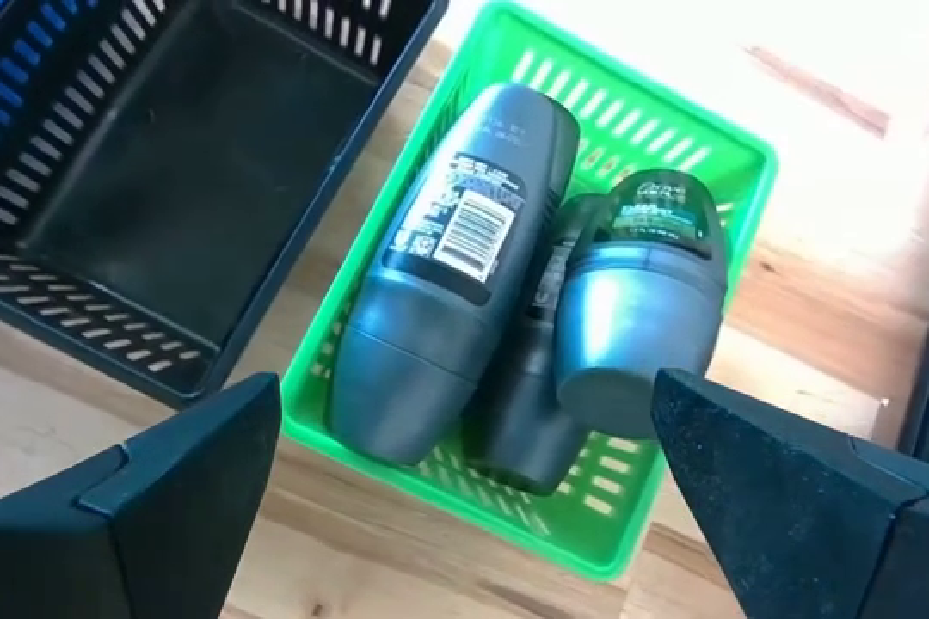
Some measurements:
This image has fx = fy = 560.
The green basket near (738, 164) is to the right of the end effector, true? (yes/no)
yes
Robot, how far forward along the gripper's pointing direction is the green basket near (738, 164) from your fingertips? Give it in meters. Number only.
0.105
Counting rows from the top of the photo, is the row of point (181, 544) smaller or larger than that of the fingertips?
larger
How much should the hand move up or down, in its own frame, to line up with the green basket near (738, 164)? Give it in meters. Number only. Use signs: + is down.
-0.035
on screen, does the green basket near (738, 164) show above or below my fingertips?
above
